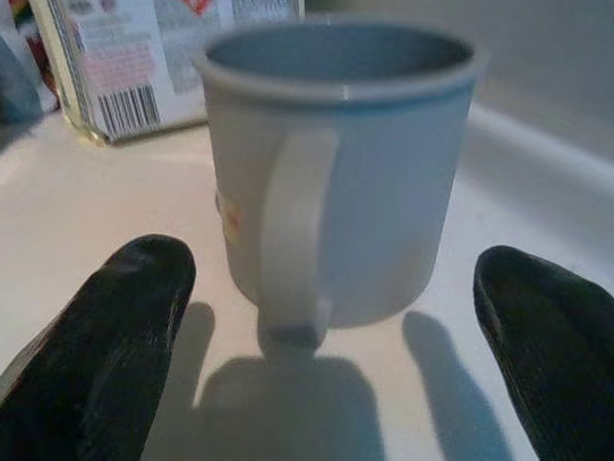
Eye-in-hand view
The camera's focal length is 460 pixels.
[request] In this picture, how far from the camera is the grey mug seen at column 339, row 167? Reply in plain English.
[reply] That's 4.2 inches.
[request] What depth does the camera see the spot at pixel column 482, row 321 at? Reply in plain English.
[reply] 3.8 inches or so.
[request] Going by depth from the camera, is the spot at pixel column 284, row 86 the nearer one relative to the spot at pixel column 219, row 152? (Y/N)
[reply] Y.
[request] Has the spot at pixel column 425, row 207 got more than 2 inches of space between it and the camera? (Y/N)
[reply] Y.
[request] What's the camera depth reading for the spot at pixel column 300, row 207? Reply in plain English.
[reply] Somewhere near 3.5 inches.
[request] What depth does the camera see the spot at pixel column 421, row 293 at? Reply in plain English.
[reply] It's about 6.1 inches away.
